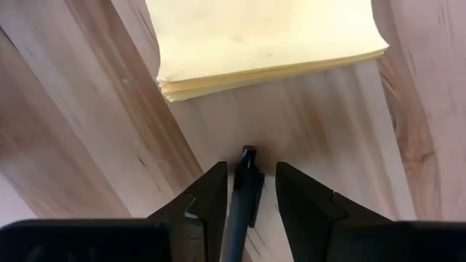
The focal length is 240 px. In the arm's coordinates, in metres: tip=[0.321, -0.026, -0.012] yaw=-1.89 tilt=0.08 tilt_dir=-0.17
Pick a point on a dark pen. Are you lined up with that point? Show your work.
Dark pen: pixel (246, 191)
Spot straight below the gripper: (256, 174)
Error right in the picture ≈ -0.005 m
Error up in the picture ≈ -0.007 m
Picture right, in the arm's axes = (cos(yaw), sin(yaw)) = (cos(-1.89), sin(-1.89)) = (-0.314, -0.949)
Picture up, in the arm's axes = (-sin(yaw), cos(yaw)) = (0.949, -0.314)
Move = error right · picture right + error up · picture up = -0.005 · (-0.314, -0.949) + (-0.007) · (0.949, -0.314) = (-0.005, 0.007) m
Target = tip + move = (0.321, -0.026) + (-0.005, 0.007) = (0.316, -0.019) m
Distance to move = √((-0.005)² + 0.007²) = 0.009 m
Lined up (within 0.02 m)? 0.009 < 0.02, so yes
